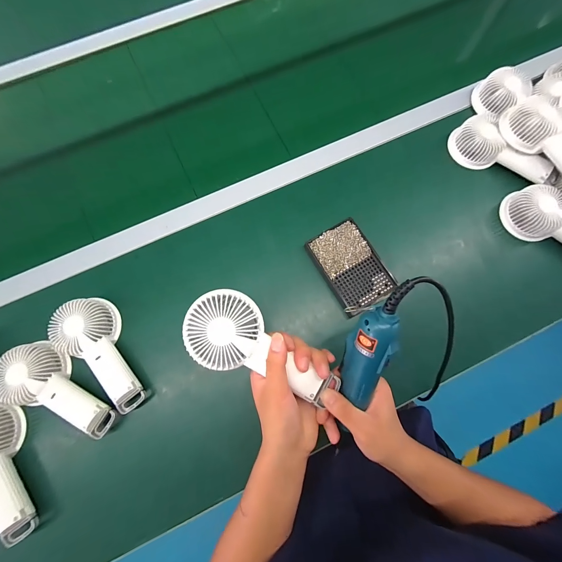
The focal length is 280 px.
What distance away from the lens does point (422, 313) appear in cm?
41.6

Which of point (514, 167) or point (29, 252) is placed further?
point (29, 252)

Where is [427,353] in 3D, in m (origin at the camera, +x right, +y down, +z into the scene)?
(0.215, 0.107, 0.410)

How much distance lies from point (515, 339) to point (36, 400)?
2.339 feet

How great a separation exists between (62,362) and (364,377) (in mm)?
420

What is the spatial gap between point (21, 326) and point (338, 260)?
19.77 inches

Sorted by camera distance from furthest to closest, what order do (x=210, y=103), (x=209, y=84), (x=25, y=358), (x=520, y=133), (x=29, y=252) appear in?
1. (x=29, y=252)
2. (x=209, y=84)
3. (x=210, y=103)
4. (x=520, y=133)
5. (x=25, y=358)

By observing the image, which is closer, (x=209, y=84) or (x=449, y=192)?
(x=449, y=192)

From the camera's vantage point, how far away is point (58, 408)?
0.375 meters

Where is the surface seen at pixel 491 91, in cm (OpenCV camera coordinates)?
(37.7, -34.0, 50.0)

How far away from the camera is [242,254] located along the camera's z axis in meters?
0.435

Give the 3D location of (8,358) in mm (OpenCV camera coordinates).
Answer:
(-370, 104, 379)

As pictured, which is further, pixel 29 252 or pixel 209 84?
pixel 29 252

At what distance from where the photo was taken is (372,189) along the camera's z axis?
0.482 meters

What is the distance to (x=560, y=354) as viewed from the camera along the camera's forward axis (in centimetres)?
123.6

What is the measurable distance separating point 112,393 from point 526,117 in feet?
2.438

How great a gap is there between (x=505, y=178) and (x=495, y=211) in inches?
2.51

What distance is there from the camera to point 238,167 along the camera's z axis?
51.4 centimetres

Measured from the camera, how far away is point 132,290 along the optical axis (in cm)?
44.0

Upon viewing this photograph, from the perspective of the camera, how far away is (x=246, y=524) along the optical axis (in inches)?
11.93

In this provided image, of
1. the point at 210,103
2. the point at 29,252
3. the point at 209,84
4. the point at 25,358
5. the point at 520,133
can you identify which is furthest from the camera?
the point at 29,252

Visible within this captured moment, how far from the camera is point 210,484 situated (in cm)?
38.4

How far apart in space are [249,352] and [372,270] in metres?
0.251
